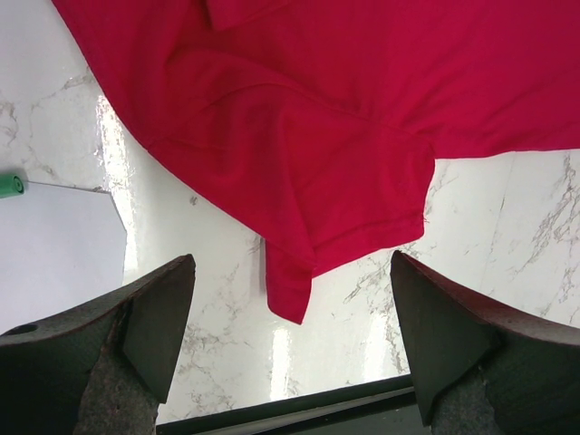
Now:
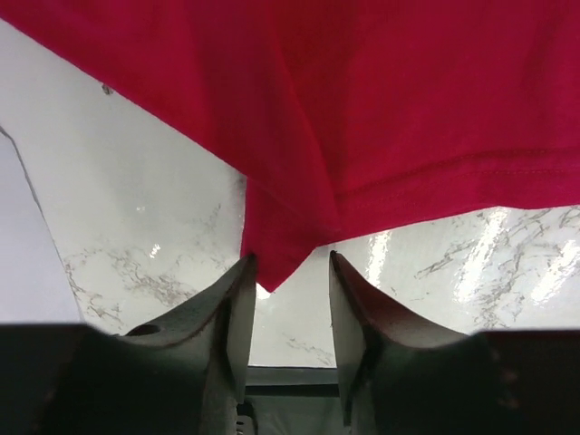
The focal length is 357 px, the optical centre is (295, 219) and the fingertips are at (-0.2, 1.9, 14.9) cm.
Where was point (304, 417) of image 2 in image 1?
out of view
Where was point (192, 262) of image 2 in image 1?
[213, 309]
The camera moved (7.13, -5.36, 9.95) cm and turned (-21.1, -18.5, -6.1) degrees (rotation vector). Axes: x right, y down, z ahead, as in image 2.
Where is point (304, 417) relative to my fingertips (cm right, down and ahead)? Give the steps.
Match in image 1: out of view, so can't triangulate
Estimated depth ≈ 26.6 cm
Right of the camera ≈ 0.7 cm
Down from the camera ≈ 15.0 cm
Offset = (right, down, depth) - fingertips = (0.7, 15.0, 26.6) - (-0.2, 1.9, 14.9) = (0.9, 13.1, 11.7) cm
Between the fingers? no
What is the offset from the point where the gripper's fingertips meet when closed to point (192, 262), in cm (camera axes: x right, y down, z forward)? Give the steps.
Match in image 1: (213, 309)
Lens distortion: small
Without the rotation = (213, 309) rotated by (21.1, 18.5, 6.1) degrees = (330, 171)
Disparity in x = 330 - 192 = 138 px
Pixels from centre = 330 - 295 = 35 px
Depth = (focal length * move right - pixels from centre * move ahead) / disparity = (357 * 7.13 - 35 * 9.95) / 138 = (2545.41 - 348.25) / 138 = 2197.16 / 138 = 15.9 cm
Right of the camera = (x - centre x) * depth / focal length = (192 - 295) * 15.9 / 357 = -4.6 cm
Down from the camera = (y - centre y) * depth / focal length = (262 - 219) * 15.9 / 357 = 1.9 cm
Offset = (right, down, depth) - fingertips = (-4.6, 1.9, 15.9) - (-0.2, 1.9, 14.9) = (-4.4, 0.0, 1.0) cm
Between the fingers? maybe
